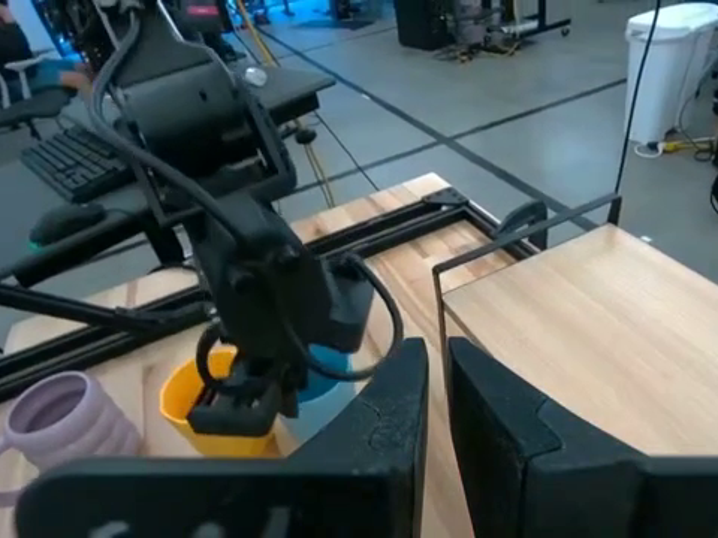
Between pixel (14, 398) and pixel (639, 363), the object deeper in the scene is pixel (14, 398).
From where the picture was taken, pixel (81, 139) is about 3.9 feet away.
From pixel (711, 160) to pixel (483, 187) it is 3.8 feet.
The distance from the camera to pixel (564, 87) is 11.3 feet.
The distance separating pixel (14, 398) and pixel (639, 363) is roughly 2.4 feet.
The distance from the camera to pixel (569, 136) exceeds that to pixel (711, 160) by 1.6 feet.
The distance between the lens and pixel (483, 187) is 8.4 feet.
